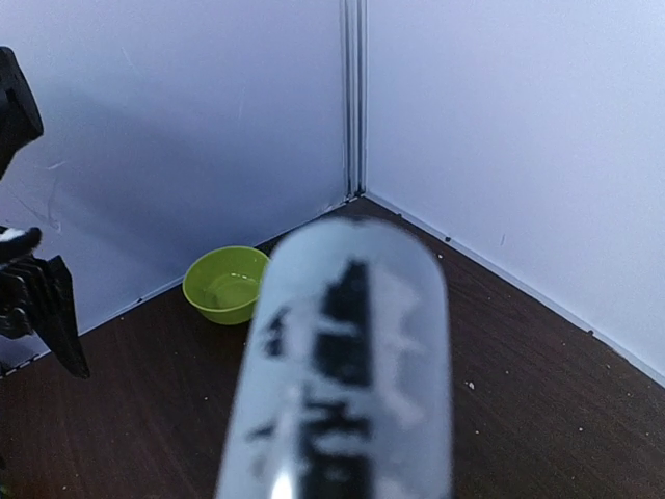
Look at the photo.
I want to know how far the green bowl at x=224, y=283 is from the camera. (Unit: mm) 449 mm
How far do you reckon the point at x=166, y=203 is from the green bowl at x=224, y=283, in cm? 14.5 cm
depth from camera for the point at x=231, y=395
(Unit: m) 0.338 m
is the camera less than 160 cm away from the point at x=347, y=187 Yes
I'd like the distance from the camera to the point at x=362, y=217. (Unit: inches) 23.4 in
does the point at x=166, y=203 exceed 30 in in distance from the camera No
